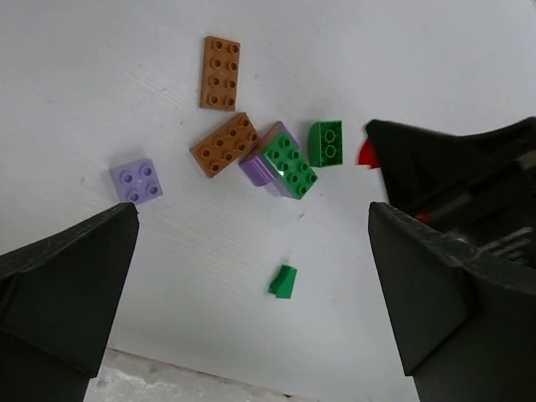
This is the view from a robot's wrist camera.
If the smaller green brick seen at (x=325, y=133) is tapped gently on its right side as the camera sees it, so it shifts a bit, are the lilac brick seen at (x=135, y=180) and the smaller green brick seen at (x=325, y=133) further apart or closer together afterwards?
closer together

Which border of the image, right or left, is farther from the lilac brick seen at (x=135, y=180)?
right

